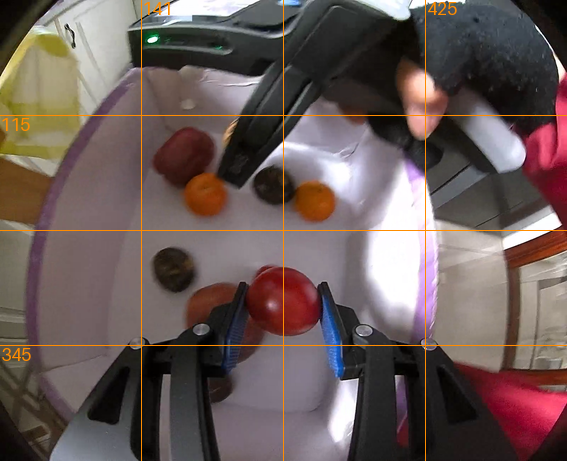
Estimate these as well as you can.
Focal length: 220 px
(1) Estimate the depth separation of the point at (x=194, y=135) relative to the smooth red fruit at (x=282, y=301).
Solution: 8.4 cm
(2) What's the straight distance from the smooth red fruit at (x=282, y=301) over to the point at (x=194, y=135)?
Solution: 17.4 cm
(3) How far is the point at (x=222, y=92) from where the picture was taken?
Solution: 18.7 cm
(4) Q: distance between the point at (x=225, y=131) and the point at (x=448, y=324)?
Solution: 83.8 cm
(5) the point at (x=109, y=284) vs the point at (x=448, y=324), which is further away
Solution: the point at (x=448, y=324)
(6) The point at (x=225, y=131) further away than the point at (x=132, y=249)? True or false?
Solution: true
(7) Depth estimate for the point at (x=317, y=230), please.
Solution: 20.6 cm
